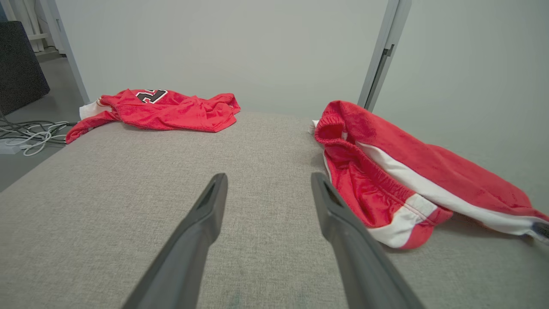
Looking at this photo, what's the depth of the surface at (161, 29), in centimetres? 61.3 cm
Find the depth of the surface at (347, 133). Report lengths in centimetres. 24.2 cm
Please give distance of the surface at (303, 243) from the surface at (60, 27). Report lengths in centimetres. 90.2 cm
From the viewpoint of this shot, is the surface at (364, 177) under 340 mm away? yes
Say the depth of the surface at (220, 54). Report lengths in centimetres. 64.8 cm
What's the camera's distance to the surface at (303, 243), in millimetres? 187 mm
